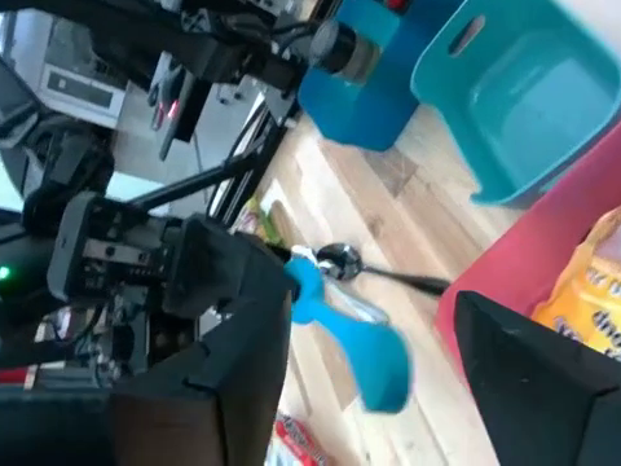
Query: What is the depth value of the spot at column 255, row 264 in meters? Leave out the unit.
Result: 0.250
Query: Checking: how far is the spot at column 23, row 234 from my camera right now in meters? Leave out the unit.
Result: 0.299
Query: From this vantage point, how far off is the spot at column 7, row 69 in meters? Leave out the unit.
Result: 0.346
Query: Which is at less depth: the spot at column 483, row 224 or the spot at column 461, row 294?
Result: spot at column 461, row 294
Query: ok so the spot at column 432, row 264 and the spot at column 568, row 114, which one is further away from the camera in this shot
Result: spot at column 432, row 264
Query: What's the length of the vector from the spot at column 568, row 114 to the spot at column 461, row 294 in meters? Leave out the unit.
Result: 0.239
